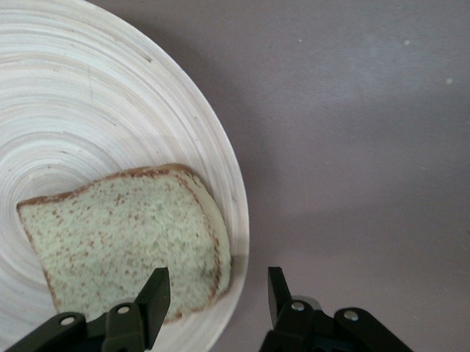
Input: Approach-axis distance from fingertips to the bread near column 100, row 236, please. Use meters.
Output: About 0.03m
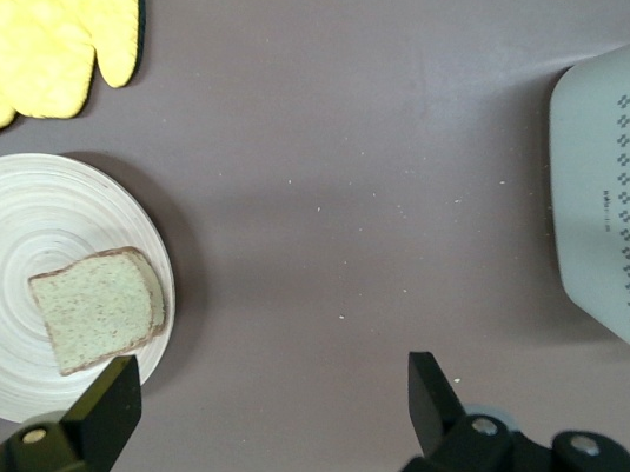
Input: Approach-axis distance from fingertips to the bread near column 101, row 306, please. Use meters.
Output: About 0.33m
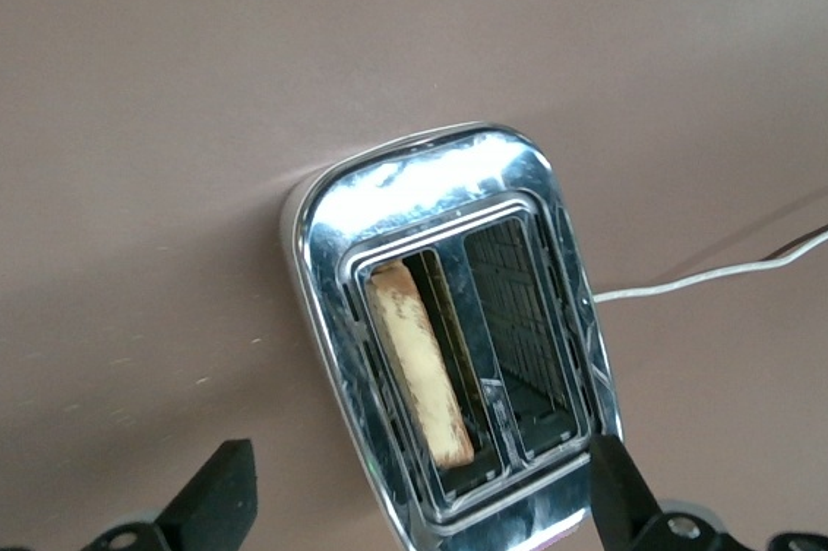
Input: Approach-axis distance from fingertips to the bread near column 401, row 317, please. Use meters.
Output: About 0.15m
